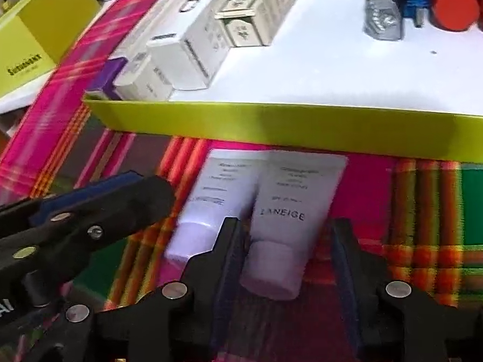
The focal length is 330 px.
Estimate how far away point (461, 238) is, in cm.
11.5
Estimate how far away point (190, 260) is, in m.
0.092
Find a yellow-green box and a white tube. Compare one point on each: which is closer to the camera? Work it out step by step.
Yellow-green box: pixel (37, 31), depth ~ 31.5 cm
White tube: pixel (300, 182), depth ~ 14.3 cm
Compare the depths: 14.3 < 31.5
Closer to the camera: white tube
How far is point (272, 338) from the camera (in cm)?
11.4
